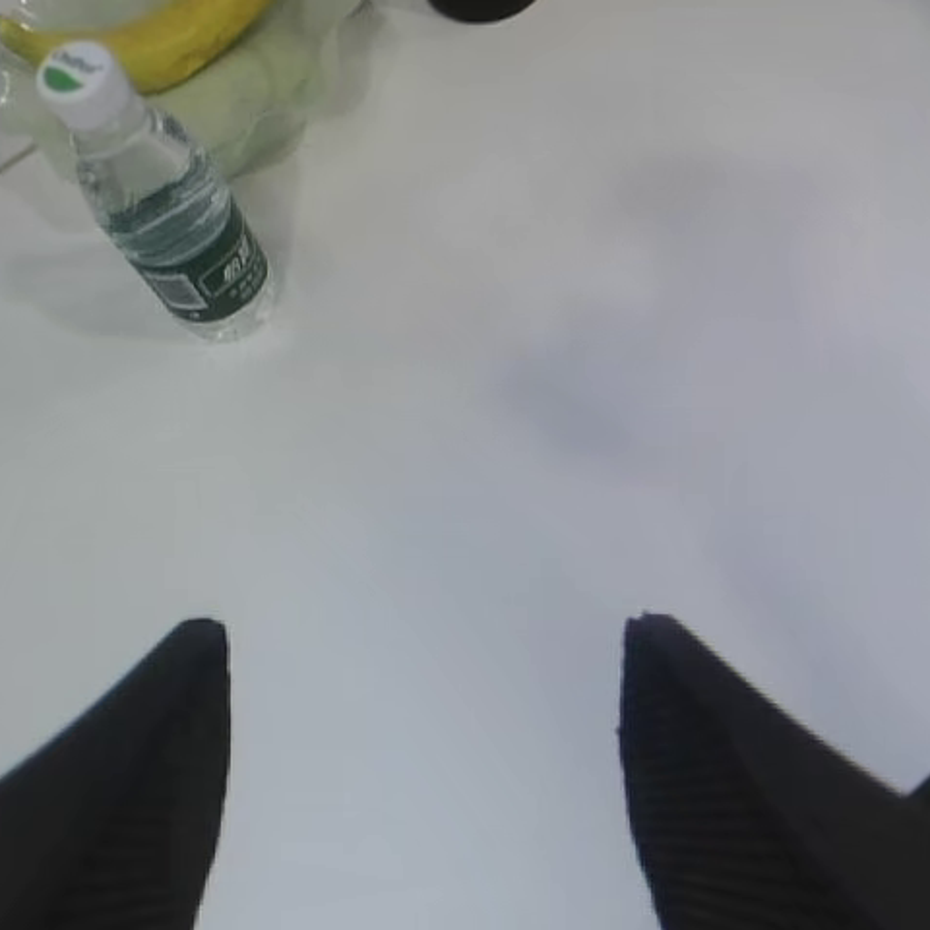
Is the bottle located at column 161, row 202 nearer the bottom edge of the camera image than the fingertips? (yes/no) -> no
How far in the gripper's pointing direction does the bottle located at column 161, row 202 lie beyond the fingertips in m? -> 0.325 m
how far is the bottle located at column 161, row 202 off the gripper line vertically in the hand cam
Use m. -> up: 0.017 m
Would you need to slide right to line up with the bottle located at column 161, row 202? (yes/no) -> no
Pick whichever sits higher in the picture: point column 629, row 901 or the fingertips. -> the fingertips
